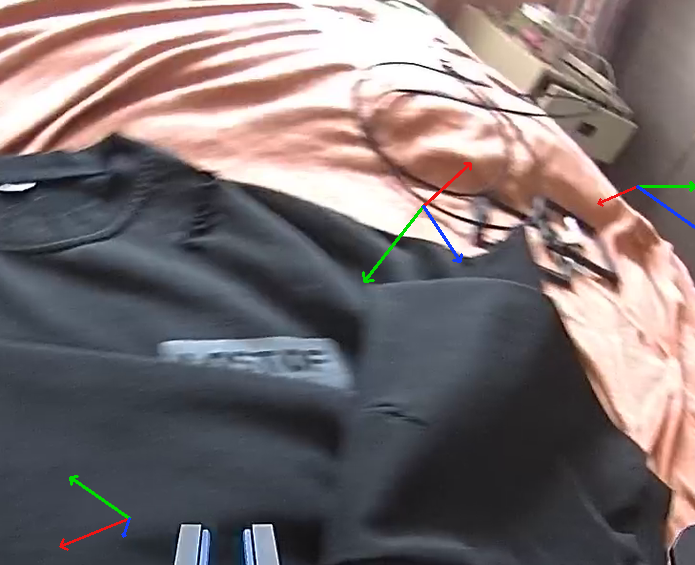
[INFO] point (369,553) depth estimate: 0.207 metres
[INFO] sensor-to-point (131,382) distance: 0.257 metres
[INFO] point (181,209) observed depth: 0.370 metres
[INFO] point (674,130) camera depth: 1.440 metres
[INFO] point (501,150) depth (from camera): 0.602 metres
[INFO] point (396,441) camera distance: 0.246 metres
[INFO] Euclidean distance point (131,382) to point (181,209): 0.147 metres
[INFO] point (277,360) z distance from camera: 0.318 metres
